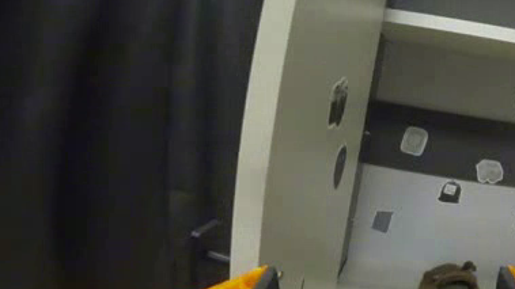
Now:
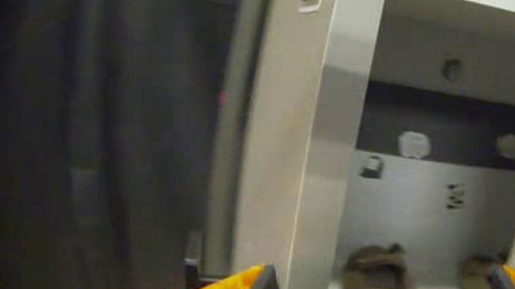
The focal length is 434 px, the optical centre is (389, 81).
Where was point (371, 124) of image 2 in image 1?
[444, 151]
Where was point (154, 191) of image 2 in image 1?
hidden
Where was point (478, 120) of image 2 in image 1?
out of view
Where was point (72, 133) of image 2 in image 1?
[173, 158]
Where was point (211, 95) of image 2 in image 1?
hidden
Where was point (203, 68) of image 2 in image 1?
hidden
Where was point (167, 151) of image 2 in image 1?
hidden
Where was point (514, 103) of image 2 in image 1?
out of view
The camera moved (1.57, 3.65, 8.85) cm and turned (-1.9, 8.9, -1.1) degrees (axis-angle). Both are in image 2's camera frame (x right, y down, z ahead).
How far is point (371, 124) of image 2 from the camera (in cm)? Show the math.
Same point in image 1: (444, 151)
Lens distortion: too large to triangulate
Depth by eye ≈ 60.6 cm
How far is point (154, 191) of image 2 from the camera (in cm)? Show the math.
Same point in image 1: hidden, so can't triangulate
Depth by eye ≈ 69.2 cm
